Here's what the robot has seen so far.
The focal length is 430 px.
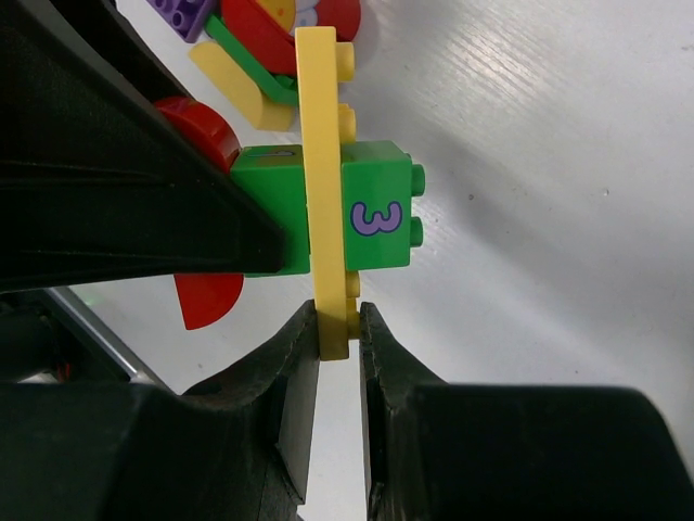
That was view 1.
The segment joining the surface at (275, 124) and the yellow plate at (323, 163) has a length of 15 cm.
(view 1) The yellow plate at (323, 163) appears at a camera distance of 11 cm.
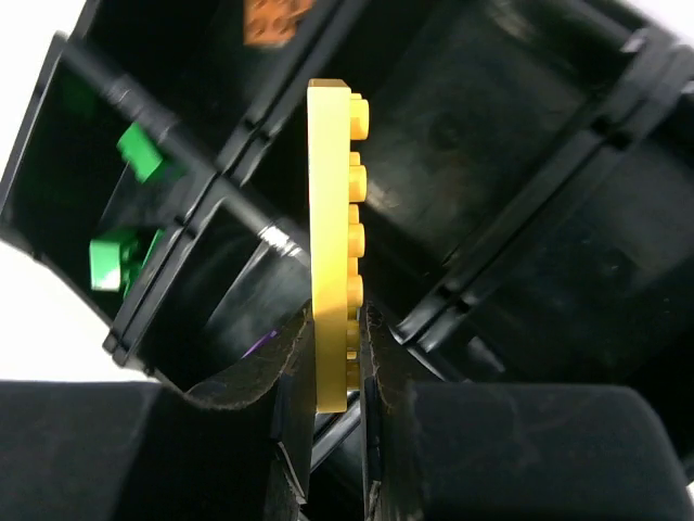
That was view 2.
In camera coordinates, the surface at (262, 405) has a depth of 6 cm.
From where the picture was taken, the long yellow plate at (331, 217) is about 11 cm away.
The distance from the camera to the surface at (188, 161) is 21 cm.
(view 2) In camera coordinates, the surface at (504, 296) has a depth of 26 cm.
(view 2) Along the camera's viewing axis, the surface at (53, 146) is 26 cm out.
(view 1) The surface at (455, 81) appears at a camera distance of 22 cm.
